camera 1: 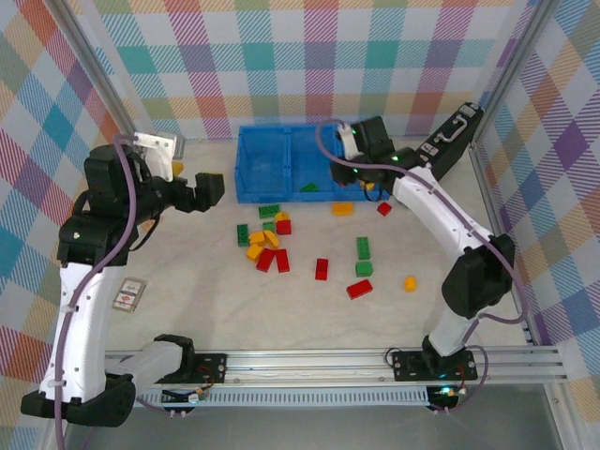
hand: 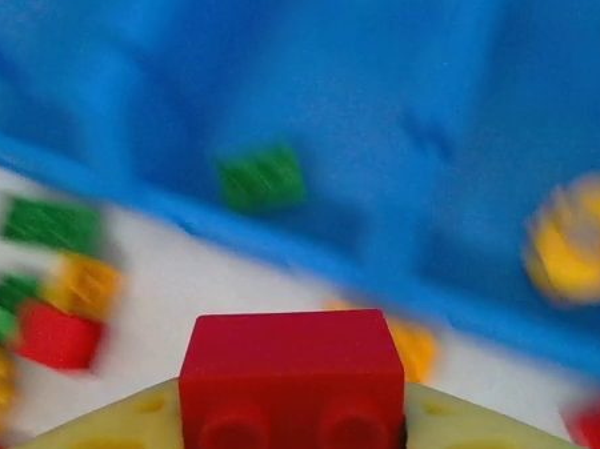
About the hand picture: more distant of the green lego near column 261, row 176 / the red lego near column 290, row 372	the green lego
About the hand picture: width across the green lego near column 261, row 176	5.2 cm
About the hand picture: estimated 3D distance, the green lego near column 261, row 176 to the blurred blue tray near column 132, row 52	10.5 cm
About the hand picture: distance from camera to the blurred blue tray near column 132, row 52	25.6 cm
